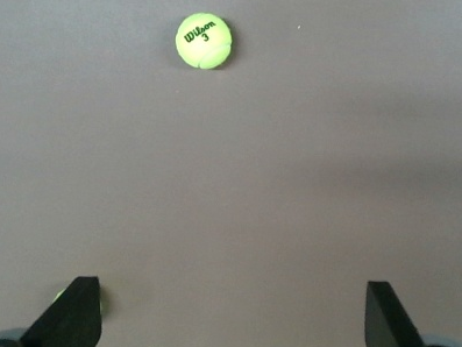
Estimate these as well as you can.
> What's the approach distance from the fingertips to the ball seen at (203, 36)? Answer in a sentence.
In the gripper's forward direction, the gap from the tips to the ball seen at (203, 36) measures 0.391 m.
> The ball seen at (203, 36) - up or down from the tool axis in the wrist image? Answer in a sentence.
Per the wrist feed, pointing the jaws at the ball seen at (203, 36) needs a move up.
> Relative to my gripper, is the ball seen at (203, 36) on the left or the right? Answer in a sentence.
Horizontally, the ball seen at (203, 36) is offset from the gripper to the left.
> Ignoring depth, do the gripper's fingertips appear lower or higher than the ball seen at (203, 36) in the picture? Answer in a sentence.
The gripper's fingertips are lower in the picture.
